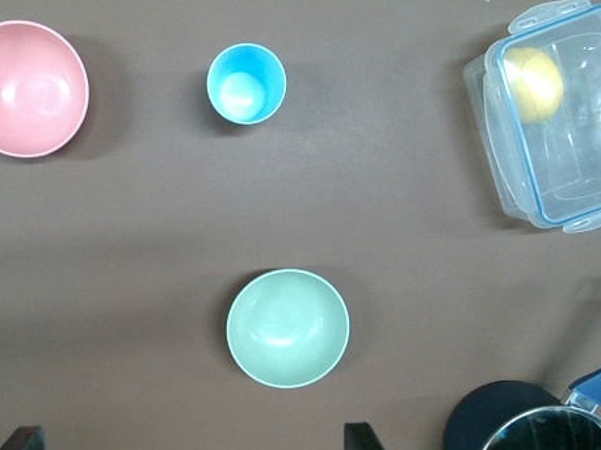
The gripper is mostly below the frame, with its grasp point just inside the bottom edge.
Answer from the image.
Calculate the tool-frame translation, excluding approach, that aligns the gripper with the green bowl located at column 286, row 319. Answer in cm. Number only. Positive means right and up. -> [8.2, -7.8]
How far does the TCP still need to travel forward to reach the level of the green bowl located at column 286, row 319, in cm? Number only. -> 43.2
